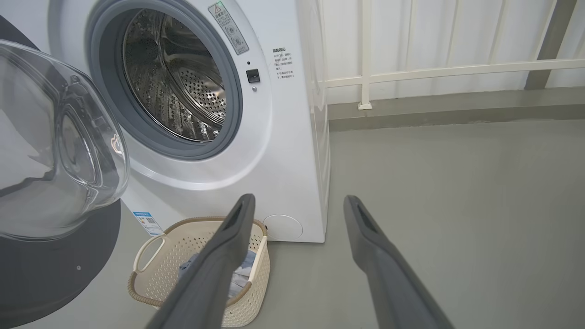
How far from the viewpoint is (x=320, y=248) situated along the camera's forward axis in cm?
60.5

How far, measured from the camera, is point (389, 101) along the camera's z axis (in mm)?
1236

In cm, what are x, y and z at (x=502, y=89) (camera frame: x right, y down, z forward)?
(105.7, -37.9, 110.0)

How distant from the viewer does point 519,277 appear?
0.456 m

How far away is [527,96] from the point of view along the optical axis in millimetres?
1024

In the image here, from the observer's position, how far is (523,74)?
103.9 centimetres

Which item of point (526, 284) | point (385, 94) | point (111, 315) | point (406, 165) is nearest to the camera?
point (526, 284)

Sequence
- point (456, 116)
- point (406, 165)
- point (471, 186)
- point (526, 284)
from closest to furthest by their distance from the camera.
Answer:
point (526, 284), point (471, 186), point (406, 165), point (456, 116)

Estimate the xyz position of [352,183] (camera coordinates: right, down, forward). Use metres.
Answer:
(0.219, 0.069, 0.812)

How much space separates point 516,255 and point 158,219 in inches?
36.13

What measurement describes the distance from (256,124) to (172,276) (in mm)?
438

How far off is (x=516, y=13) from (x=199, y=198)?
4.505ft

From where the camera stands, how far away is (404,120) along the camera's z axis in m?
1.107

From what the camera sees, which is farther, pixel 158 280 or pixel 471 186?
pixel 471 186

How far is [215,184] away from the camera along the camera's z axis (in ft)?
1.806

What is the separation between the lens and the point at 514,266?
1.561ft

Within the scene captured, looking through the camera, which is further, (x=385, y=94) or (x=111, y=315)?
(x=385, y=94)

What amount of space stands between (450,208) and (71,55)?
38.55 inches

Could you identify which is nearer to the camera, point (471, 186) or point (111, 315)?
point (111, 315)

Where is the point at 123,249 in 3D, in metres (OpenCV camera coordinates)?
(-0.548, 0.276, 0.730)

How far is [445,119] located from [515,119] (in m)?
0.294

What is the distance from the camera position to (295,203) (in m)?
0.528

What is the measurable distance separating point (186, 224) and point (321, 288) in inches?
14.66
